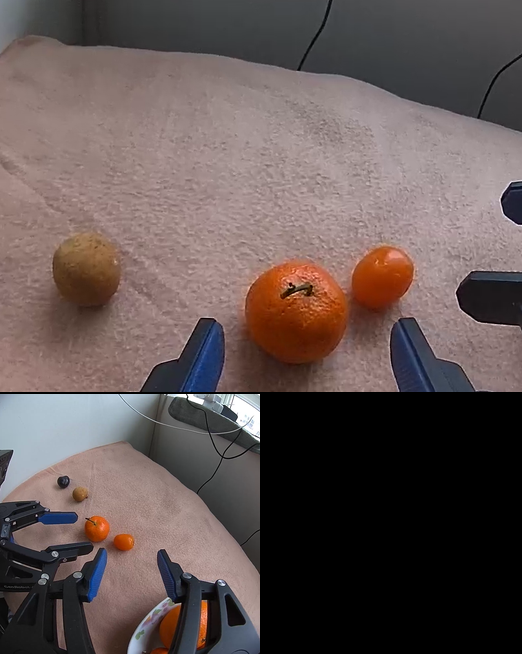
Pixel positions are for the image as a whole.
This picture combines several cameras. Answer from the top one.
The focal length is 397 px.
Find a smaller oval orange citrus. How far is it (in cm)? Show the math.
Pixel: (382, 277)
Opposite edges: (356, 302), (406, 253)
Apparent size = √((406 − 356)² + (302 − 253)²) = 70 px
True size ≈ 3.0 cm
Depth = focal length × true size ÷ apparent size = 397 × 3.0 ÷ 70 = 17.0 cm
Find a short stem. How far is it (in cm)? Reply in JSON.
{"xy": [297, 289], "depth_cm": 13.2}
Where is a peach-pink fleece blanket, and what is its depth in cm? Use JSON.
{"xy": [200, 157], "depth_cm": 20.1}
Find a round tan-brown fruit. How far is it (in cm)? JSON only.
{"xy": [87, 269], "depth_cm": 12.4}
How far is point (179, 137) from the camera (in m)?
0.21
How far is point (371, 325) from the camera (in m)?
0.16
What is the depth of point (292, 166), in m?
0.22
